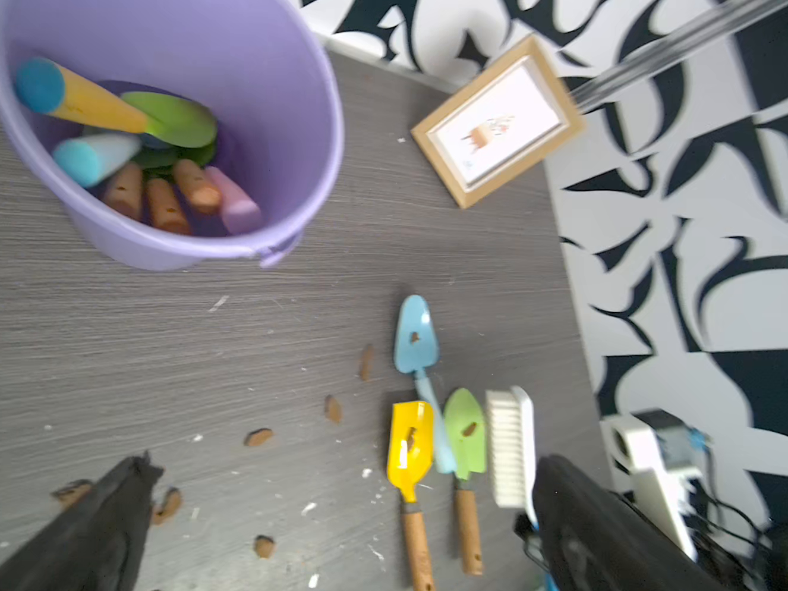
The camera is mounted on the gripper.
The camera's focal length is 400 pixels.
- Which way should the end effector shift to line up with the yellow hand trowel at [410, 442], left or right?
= right
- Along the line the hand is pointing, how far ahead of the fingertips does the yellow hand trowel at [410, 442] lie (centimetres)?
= 25.9
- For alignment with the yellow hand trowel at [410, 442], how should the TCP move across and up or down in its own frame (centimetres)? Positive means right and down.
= 8.6, 29.9
